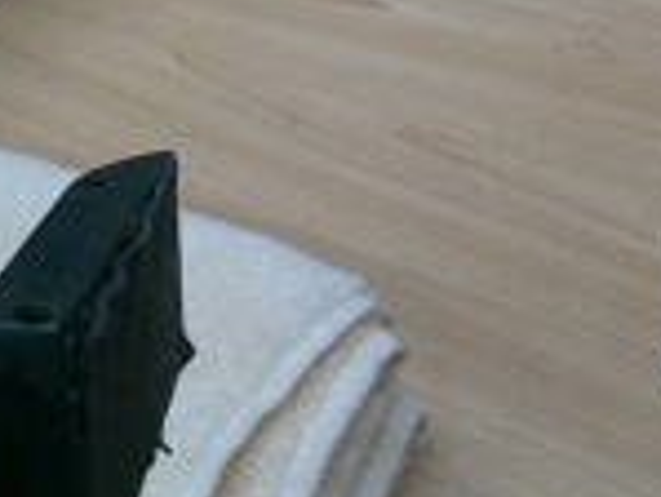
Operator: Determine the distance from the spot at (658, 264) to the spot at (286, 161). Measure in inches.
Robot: Roughly 4.4in.
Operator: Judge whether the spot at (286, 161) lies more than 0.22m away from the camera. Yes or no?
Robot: Yes.
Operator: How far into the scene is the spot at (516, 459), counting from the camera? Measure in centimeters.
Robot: Close to 22.9cm.
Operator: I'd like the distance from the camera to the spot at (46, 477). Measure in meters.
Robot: Its depth is about 0.073m.
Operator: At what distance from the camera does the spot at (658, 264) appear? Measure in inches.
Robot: Roughly 10.1in from the viewpoint.
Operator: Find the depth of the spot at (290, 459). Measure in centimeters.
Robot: Close to 18.5cm.
